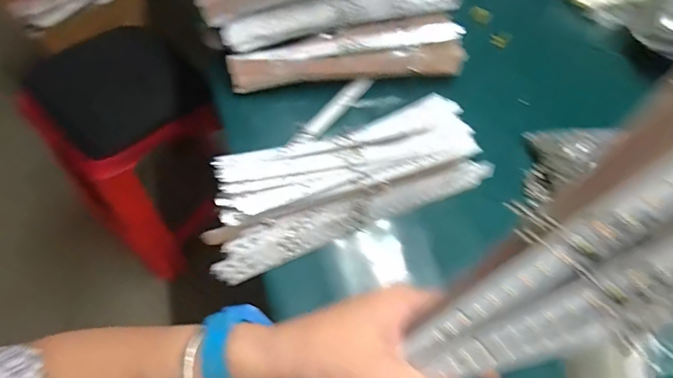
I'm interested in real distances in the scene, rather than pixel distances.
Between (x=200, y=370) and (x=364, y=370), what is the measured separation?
10.4 cm

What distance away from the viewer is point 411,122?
0.524m

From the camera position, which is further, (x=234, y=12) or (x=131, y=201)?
(x=131, y=201)

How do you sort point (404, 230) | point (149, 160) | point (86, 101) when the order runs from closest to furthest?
point (404, 230) < point (86, 101) < point (149, 160)

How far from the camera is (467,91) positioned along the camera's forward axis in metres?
0.676

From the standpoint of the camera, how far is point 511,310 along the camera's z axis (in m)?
0.203

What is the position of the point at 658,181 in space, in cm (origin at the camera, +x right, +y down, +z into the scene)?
(12.0, -0.3, 16.0)

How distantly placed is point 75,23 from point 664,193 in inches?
65.13

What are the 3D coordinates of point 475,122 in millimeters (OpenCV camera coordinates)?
(220, -104, 677)

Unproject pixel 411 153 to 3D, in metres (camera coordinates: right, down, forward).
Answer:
(0.085, -0.040, 0.485)

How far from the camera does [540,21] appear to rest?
0.606 meters

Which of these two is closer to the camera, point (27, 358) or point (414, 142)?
point (27, 358)

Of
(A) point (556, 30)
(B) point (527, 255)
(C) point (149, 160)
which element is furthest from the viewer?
(C) point (149, 160)

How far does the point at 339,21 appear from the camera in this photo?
548mm

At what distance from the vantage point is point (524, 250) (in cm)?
19.2

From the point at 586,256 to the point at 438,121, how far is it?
1.206 ft

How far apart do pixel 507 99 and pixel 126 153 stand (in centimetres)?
71.4

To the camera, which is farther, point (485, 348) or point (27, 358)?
point (27, 358)

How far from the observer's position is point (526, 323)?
201 millimetres

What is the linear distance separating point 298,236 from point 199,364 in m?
0.183

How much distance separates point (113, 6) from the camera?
141.7 cm

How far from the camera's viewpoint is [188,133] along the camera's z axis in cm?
100.1

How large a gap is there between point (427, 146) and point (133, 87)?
591 mm
